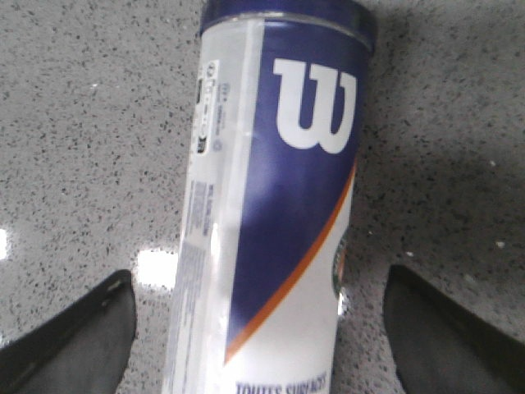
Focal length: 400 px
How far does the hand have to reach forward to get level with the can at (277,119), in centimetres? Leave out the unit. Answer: 4.9
